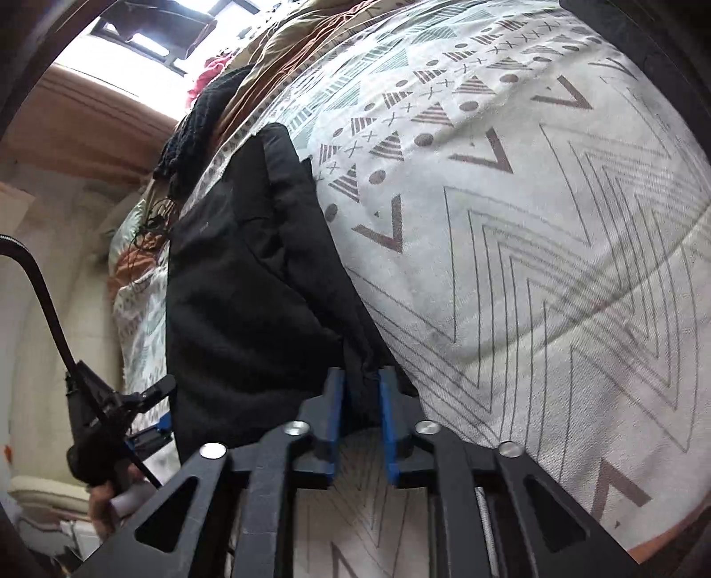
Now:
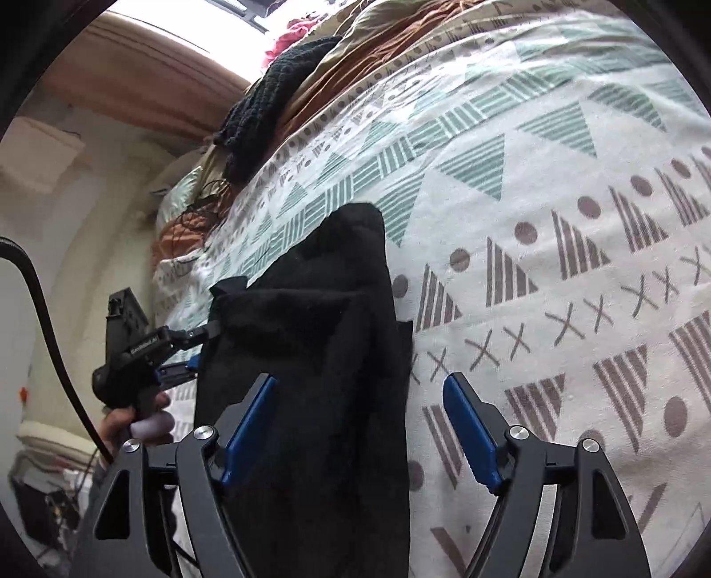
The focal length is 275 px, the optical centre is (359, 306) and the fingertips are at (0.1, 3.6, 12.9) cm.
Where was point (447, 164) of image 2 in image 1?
[329, 106]
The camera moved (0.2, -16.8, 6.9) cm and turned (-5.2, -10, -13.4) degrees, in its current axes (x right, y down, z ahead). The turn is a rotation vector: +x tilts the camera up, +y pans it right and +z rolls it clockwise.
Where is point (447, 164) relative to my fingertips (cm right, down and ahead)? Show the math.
In image 1: (329, 106)
Lens distortion: too large to triangulate
Estimated depth: about 19.3 cm
Right of the camera: about 7.1 cm
Down from the camera: about -11.5 cm
Offset = (right, down, depth) - fingertips = (7.1, -11.5, 19.3) - (0.1, 3.6, 12.9) = (7.0, -15.1, 6.4) cm
Would closing now pinch that exact spot? no
